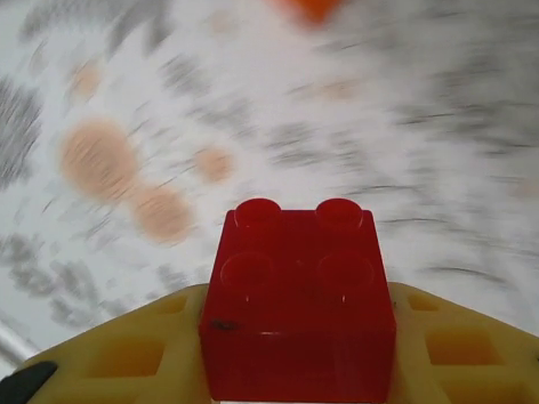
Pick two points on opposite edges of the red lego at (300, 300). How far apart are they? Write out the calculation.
Physical size ≈ 3.1 cm
Edges: (206, 298), (390, 302)
Apparent size = √((390 − 206)² + (302 − 298)²) = 184 px
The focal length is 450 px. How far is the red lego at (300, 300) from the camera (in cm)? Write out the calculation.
Depth = focal length × physical size / apparent size = 450 × 3.1 / 184 = 7.6 cm
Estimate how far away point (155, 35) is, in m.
0.20
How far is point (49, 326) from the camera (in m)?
0.24
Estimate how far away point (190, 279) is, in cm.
22.8
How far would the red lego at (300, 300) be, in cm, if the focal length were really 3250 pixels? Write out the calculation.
Depth = focal length × physical size / apparent size = 3250 × 3.1 / 184 = 54.8 cm
